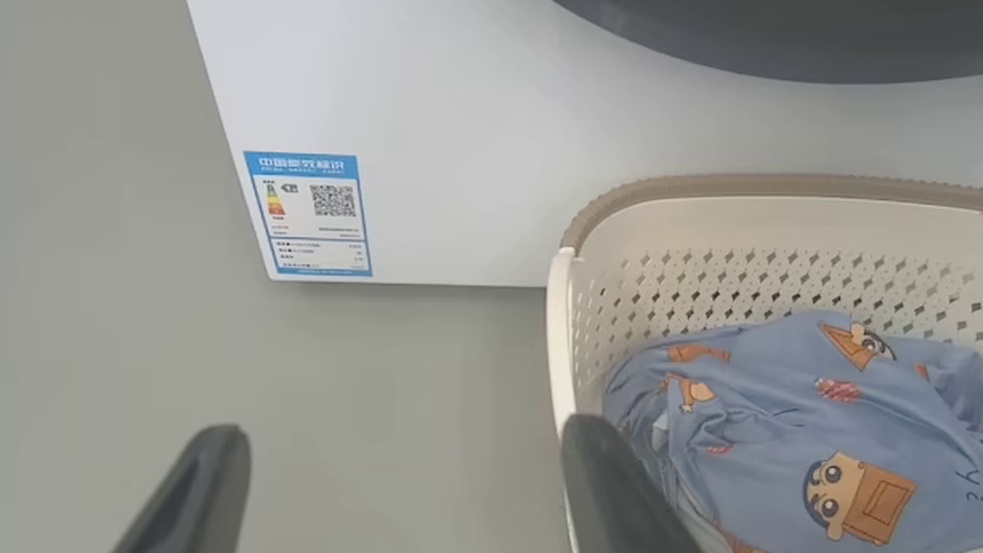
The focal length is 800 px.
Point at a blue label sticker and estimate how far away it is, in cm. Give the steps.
Location: (305, 185)
Endpoints: (261, 220), (363, 206)
Apparent span = √((363 - 261)² + (220 - 206)²) = 103 px
Actual span ≈ 6.6 cm
Depth = focal length · actual span / apparent span = 800 · 6.6 / 103 = 51.3 cm
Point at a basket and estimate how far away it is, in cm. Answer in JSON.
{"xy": [953, 265], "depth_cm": 43.5}
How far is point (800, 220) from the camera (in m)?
0.44
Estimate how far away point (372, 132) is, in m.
0.43
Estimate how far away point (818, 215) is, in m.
0.43
